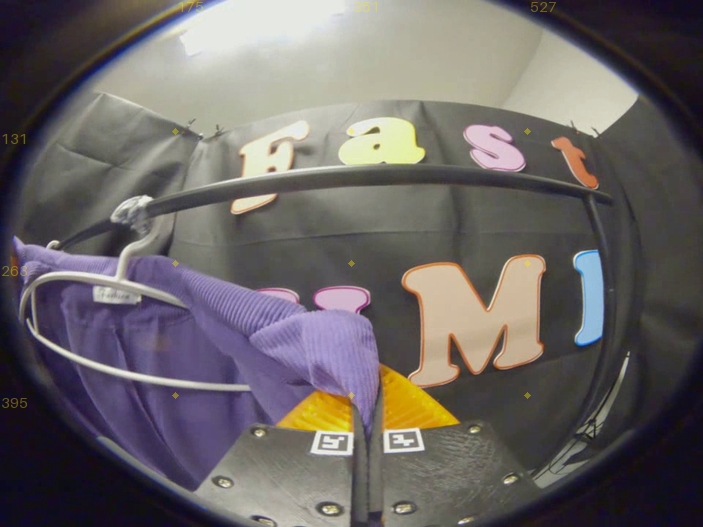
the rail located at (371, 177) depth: 15.9cm
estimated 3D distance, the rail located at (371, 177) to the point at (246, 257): 48.9cm
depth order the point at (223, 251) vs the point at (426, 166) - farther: the point at (223, 251)
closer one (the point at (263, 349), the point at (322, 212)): the point at (263, 349)
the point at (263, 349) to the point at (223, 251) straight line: 53.8cm
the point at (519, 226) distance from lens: 45.4cm
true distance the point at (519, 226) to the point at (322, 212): 48.0cm
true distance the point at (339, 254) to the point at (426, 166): 36.6cm
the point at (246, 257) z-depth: 55.7cm
